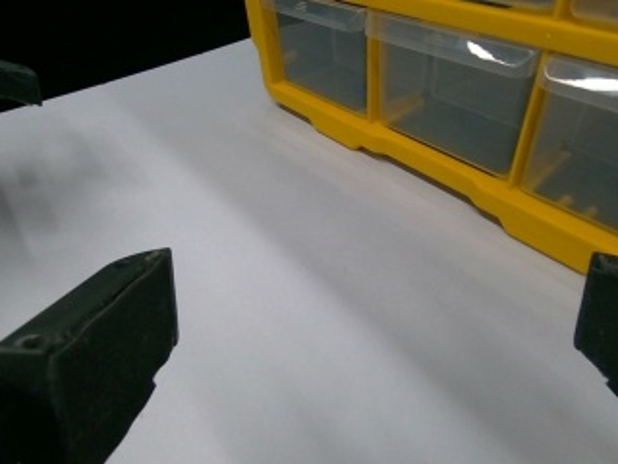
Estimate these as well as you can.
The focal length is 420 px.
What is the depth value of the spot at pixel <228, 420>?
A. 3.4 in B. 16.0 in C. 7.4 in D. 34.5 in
C. 7.4 in
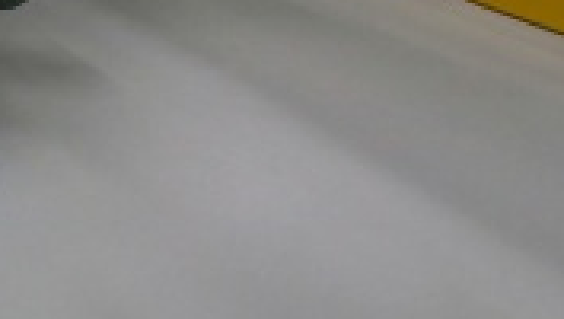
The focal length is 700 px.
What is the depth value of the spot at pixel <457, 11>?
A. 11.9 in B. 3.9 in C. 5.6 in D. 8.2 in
A. 11.9 in
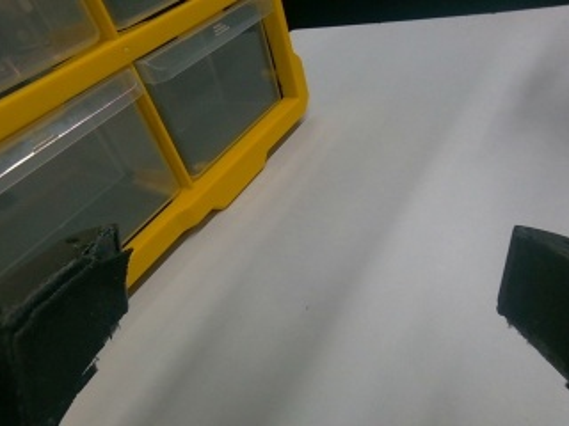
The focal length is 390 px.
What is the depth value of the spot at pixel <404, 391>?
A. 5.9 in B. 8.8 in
A. 5.9 in
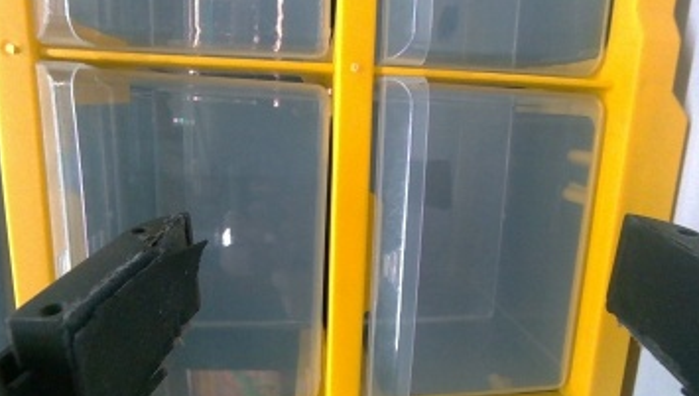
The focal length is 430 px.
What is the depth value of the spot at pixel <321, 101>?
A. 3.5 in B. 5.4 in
B. 5.4 in
